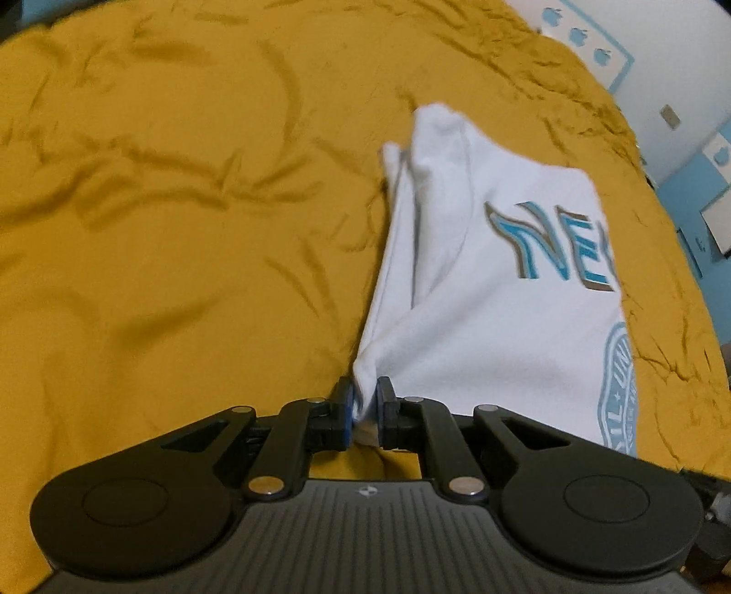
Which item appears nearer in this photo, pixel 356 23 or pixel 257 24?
pixel 257 24

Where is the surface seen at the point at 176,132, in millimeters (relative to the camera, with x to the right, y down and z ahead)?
(-132, -120, 185)

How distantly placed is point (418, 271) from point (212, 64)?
0.946 feet

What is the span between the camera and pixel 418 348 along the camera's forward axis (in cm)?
15.6

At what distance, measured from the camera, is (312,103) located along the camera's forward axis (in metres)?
0.256

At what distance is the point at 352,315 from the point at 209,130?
16.7 centimetres

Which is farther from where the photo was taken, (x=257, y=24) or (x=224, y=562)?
(x=257, y=24)

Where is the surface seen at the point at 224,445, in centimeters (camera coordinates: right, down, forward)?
(-3.5, 3.4, 7.3)

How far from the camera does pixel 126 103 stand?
183 mm

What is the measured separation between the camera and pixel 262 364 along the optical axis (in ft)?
0.453

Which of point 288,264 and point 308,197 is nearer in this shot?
point 288,264

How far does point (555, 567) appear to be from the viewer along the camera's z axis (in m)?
0.035

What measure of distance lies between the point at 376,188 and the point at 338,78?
0.585 feet

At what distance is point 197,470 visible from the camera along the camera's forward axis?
0.059 meters

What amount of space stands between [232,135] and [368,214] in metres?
0.114

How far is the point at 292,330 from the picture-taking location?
0.496ft

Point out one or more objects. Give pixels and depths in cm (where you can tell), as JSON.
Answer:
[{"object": "mustard bedspread", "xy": [160, 205], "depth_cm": 15.7}, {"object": "white T-shirt", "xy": [494, 292]}]

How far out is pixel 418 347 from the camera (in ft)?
0.512
